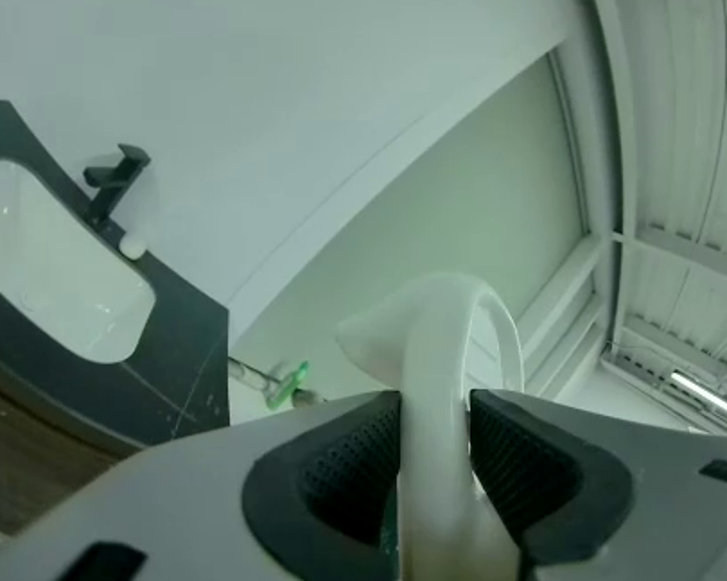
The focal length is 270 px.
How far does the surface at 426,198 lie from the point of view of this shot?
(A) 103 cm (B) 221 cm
A
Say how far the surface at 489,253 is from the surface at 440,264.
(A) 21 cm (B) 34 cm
B
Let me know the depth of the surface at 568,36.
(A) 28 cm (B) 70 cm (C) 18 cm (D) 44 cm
B
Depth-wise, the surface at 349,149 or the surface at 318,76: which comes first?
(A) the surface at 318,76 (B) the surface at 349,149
A
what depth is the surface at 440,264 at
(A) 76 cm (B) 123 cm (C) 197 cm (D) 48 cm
B
